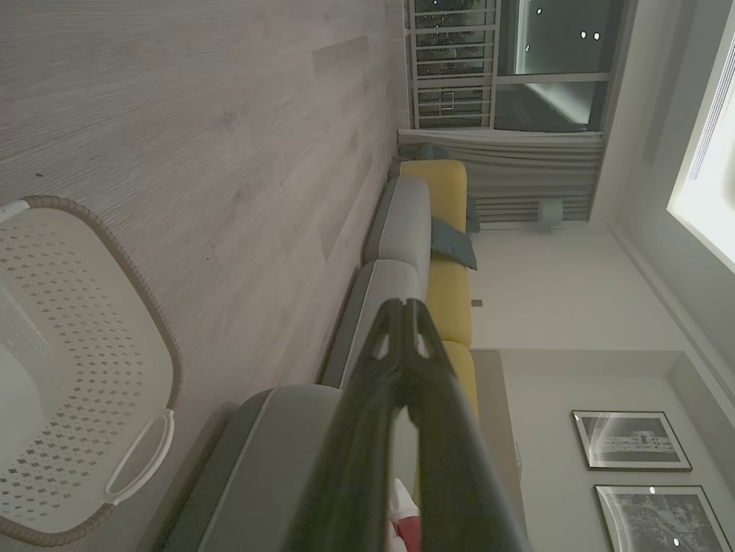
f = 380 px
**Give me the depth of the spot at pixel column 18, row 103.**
Close to 468 millimeters.

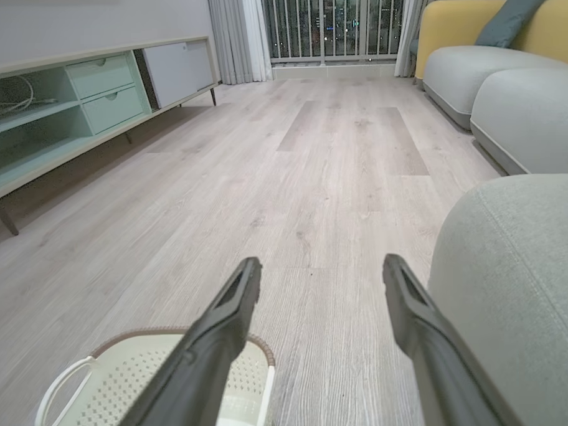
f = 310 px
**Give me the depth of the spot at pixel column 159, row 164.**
Close to 1684 millimeters.

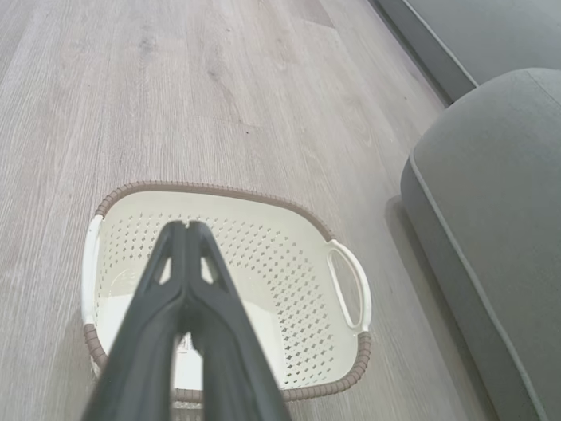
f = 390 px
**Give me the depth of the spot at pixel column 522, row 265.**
Close to 598 millimeters.

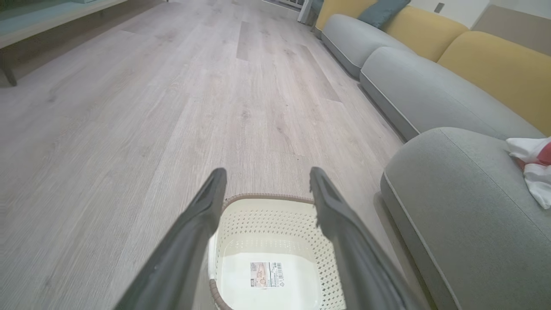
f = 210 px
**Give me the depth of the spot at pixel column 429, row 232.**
Close to 550 millimeters.

